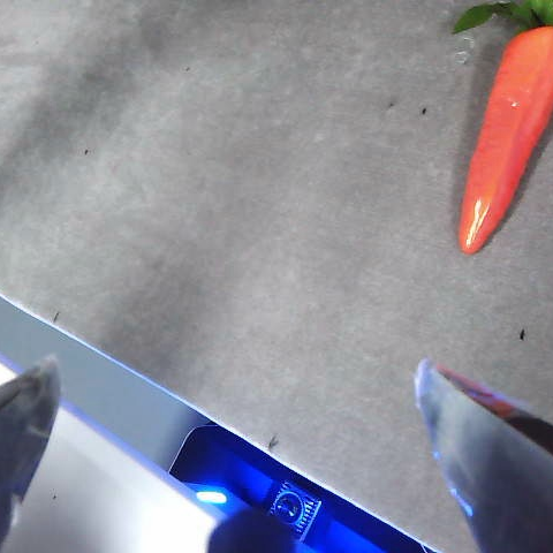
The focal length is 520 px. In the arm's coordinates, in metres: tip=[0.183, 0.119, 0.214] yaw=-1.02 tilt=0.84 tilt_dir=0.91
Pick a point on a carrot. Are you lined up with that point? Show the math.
Carrot: pixel (510, 133)
Going straight down, the gripper lands at: (366, 446)
Error right in the image ≈ 0.104 m
Error up in the image ≈ 0.167 m
Image right, in the arm's axes = (cos(yaw), sin(yaw)) = (cos(-1.02), sin(-1.02)) = (0.523, -0.852)
Image up, in the arm's axes = (-sin(yaw), cos(yaw)) = (0.852, 0.523)
Move = error right × image right + error up × image up = 0.104 × (0.523, -0.852) + 0.167 × (0.852, 0.523) = (0.197, -0.001) m
Goal = tip + move = (0.183, 0.119) + (0.197, -0.001) = (0.380, 0.118) m
Length of the move = √(0.197² + (-0.001)²) = 0.197 m
Lined up (within 0.02 m)? 0.197 ≥ 0.02, so no
